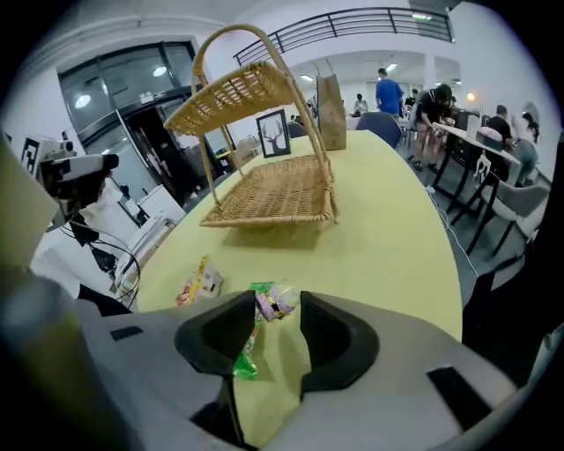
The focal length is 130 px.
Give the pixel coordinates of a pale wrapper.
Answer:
[277, 299]

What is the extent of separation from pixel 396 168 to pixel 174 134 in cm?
395.0

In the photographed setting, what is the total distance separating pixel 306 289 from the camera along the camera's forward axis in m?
0.161

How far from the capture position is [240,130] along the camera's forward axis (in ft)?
11.127

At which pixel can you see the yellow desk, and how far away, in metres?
(388, 237), 0.172 metres

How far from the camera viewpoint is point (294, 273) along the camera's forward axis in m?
0.182

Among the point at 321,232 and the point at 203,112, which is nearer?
the point at 203,112

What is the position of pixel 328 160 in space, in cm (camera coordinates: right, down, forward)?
(11.0, -15.1, 27.2)

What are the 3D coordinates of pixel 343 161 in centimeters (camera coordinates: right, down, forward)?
(21.1, -21.8, 38.9)

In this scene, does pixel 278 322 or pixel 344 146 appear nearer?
pixel 278 322

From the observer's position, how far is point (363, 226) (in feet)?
0.656

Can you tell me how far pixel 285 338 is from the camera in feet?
0.414

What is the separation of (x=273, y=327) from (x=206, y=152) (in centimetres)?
406.2

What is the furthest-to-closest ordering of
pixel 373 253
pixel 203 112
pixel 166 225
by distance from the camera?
pixel 166 225 → pixel 373 253 → pixel 203 112

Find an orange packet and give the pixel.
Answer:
(198, 284)

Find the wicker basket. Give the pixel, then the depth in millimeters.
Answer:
(273,198), 295 millimeters

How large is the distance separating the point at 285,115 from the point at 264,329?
72.6 centimetres

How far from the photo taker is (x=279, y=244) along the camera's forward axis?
227 millimetres

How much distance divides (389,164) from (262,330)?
20.03 inches

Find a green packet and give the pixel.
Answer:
(241,361)

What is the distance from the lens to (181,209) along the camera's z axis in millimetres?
2338

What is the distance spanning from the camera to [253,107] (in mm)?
125
